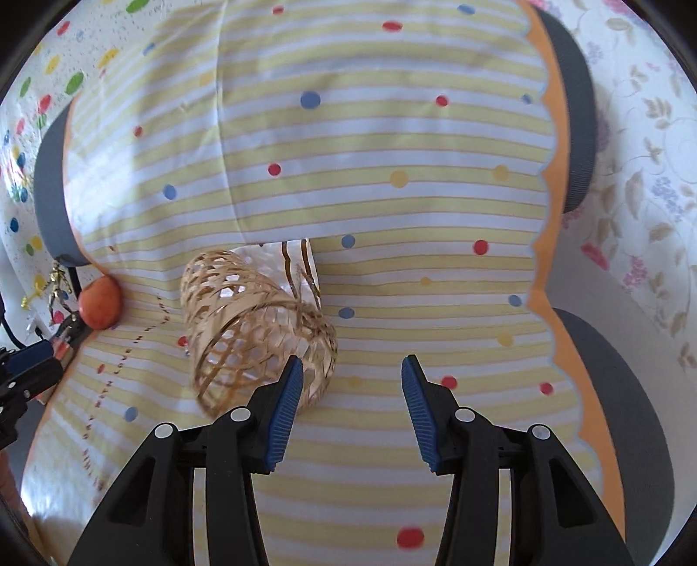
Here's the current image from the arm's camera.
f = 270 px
Depth comparison of the point at x=507, y=458 and the point at x=538, y=358: the farther is the point at x=538, y=358.
Measured in 3D, the distance from the point at x=507, y=458 to the point at x=323, y=113 is 222 mm.
The range from the camera to the point at x=556, y=375 is 163 mm.
The distance between the lens and the point at x=197, y=143 is 161 mm.
The 3D distance between the point at x=197, y=143 and the point at x=559, y=389 comes to 345 mm.
In the real scene, the point at x=538, y=358 and the point at x=556, y=375 are separated by 24 mm, point to point.
